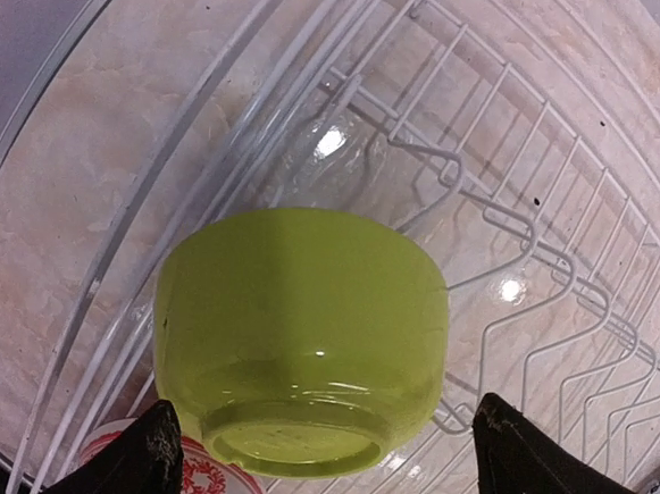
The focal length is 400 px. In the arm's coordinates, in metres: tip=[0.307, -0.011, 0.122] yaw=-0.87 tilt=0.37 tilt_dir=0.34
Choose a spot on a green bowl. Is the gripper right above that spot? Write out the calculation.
Green bowl: at (301, 318)
Going straight down, the gripper lands at: (323, 411)
Error right in the image: about -0.004 m
Error up in the image: about 0.026 m
Image right, in the arm's axes = (cos(yaw), sin(yaw)) = (cos(-0.87), sin(-0.87)) = (0.645, -0.764)
Image up, in the arm's axes = (-sin(yaw), cos(yaw)) = (0.764, 0.645)
Move = error right * image right + error up * image up = -0.004 * (0.645, -0.764) + 0.026 * (0.764, 0.645) = (0.017, 0.020) m
Target = tip + move = (0.307, -0.011) + (0.017, 0.020) = (0.324, 0.009) m
Distance to move = sqrt(0.017^2 + 0.020^2) = 0.026 m
Lined up (within 0.02 m)? 0.026 >= 0.02, so no
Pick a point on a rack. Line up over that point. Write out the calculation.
Rack: at (609, 385)
Going straight down, the gripper lands at: (323, 411)
Error right in the image: about 0.245 m
Error up in the image: about -0.103 m (as if seen from straight overhead; perspective puts the point's pixel above the landing spot)
Image right, in the arm's axes = (cos(yaw), sin(yaw)) = (cos(-0.87), sin(-0.87)) = (0.645, -0.764)
Image up, in the arm's axes = (-sin(yaw), cos(yaw)) = (0.764, 0.645)
Move = error right * image right + error up * image up = 0.245 * (0.645, -0.764) + (-0.103) * (0.764, 0.645) = (0.079, -0.254) m
Target = tip + move = (0.307, -0.011) + (0.079, -0.254) = (0.386, -0.265) m
Distance to move = sqrt(0.079^2 + (-0.254)^2) = 0.266 m
Lined up to begin with (within 0.02 m)? 0.266 >= 0.02, so no
